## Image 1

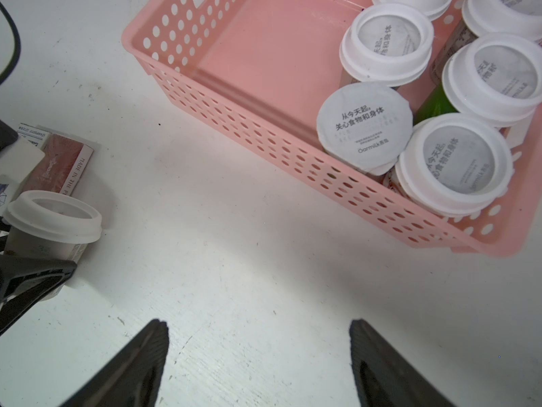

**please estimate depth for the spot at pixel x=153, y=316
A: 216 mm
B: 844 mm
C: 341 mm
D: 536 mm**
A: 216 mm

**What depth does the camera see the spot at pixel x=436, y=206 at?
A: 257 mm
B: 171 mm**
B: 171 mm

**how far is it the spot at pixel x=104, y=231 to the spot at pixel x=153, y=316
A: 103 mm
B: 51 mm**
A: 103 mm

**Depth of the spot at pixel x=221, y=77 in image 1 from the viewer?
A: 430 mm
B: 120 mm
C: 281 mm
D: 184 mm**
C: 281 mm

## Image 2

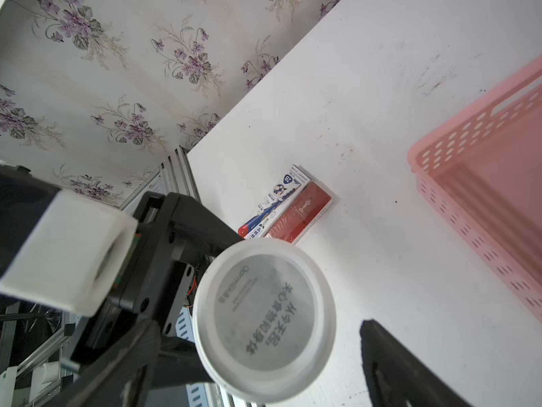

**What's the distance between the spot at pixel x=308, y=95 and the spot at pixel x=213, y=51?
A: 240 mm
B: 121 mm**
A: 240 mm

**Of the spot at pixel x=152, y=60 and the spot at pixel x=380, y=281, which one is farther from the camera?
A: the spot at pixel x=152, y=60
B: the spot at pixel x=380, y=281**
A: the spot at pixel x=152, y=60

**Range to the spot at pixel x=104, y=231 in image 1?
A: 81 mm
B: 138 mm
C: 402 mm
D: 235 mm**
D: 235 mm

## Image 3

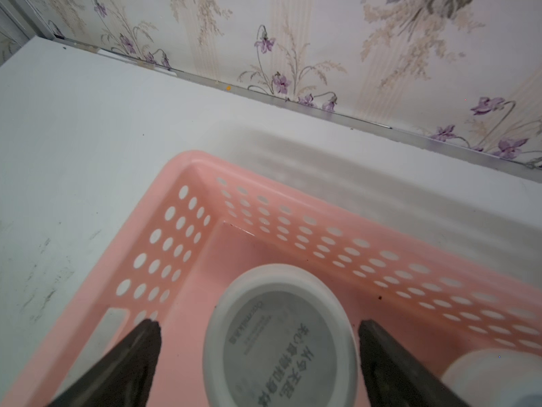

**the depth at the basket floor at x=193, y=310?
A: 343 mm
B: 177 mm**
B: 177 mm

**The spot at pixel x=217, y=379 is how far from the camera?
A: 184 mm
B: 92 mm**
B: 92 mm

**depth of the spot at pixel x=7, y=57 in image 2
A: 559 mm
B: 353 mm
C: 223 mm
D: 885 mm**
B: 353 mm

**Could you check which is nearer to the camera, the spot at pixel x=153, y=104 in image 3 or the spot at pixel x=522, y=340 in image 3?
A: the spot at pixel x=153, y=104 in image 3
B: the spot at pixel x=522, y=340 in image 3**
B: the spot at pixel x=522, y=340 in image 3

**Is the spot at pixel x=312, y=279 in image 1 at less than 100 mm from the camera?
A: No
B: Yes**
A: No

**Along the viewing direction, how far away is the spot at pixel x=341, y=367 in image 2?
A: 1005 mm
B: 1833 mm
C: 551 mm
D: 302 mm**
D: 302 mm

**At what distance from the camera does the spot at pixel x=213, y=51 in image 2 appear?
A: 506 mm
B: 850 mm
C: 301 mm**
A: 506 mm

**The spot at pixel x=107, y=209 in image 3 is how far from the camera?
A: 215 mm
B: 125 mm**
A: 215 mm

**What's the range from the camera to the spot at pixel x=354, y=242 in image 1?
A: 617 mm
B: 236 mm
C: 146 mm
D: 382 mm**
B: 236 mm

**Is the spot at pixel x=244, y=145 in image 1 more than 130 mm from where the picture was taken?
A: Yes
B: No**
A: Yes

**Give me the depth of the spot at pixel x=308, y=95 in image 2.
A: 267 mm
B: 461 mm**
B: 461 mm

